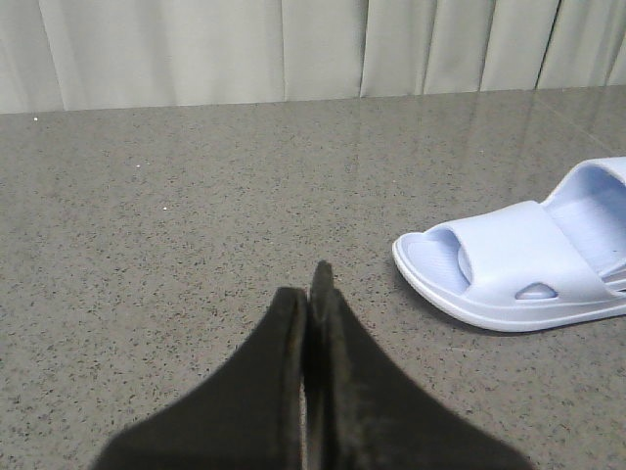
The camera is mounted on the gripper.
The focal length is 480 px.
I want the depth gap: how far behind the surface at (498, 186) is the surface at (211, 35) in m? 0.144
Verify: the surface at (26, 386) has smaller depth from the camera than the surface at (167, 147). Yes.
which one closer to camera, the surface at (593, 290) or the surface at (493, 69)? surface at (593, 290)
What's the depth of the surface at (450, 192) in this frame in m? 0.519
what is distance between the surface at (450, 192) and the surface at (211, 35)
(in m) 0.398
